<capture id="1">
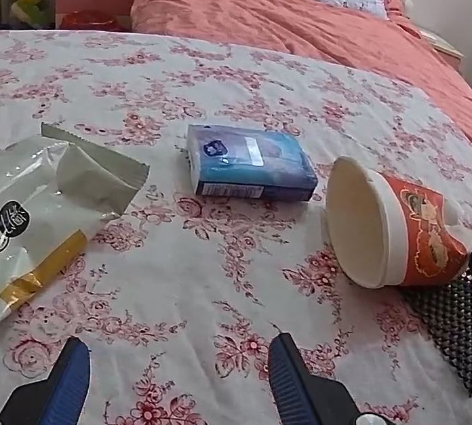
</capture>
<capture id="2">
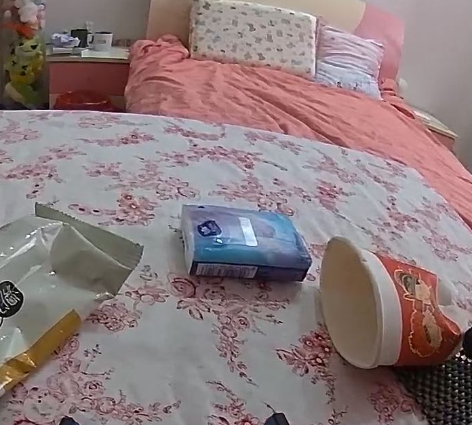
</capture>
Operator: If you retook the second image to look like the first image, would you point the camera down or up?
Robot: Down
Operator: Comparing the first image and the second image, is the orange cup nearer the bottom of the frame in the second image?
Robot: Yes
